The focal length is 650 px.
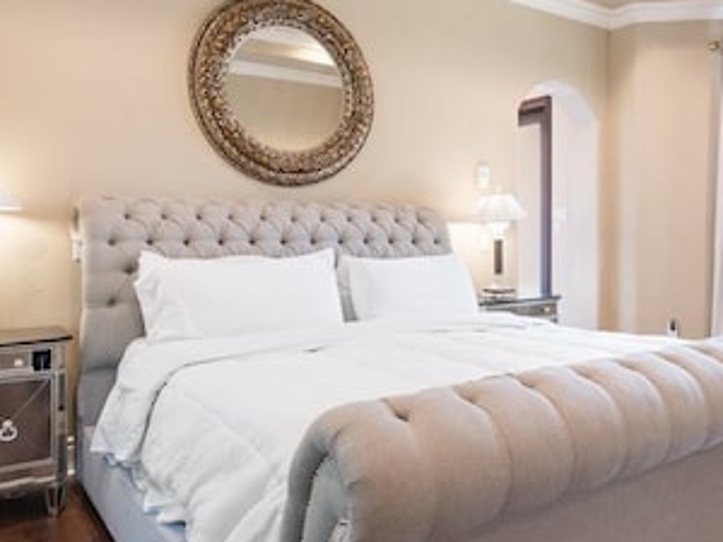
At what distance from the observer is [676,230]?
4.68m

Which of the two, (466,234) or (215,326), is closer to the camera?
(215,326)

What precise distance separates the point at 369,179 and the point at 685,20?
282 centimetres

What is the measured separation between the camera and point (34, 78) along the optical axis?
9.97 ft

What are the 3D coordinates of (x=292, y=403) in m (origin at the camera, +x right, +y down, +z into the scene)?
(-0.15, 0.32, 1.66)

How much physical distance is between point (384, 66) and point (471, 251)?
1352mm

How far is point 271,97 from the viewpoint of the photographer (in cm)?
354

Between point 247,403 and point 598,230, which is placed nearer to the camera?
point 247,403

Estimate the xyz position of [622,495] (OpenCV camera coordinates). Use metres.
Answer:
(0.64, 0.55, 1.55)

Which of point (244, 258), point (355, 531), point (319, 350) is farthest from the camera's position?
point (244, 258)

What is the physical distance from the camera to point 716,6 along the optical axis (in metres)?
4.47

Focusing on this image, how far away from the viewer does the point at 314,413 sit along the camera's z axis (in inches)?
61.4

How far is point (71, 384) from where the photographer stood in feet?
10.3

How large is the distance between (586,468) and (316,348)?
134cm

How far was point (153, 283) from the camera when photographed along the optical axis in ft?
9.40

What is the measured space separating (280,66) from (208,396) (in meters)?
2.18

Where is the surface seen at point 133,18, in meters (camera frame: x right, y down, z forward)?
(-1.04, -1.19, 3.20)

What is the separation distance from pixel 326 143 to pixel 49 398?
183 centimetres

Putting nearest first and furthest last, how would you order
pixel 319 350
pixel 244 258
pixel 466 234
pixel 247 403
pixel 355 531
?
pixel 355 531, pixel 247 403, pixel 319 350, pixel 244 258, pixel 466 234

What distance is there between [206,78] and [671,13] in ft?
11.4

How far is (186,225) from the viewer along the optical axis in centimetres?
318

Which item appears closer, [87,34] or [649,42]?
[87,34]

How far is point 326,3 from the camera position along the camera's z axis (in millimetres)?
3664
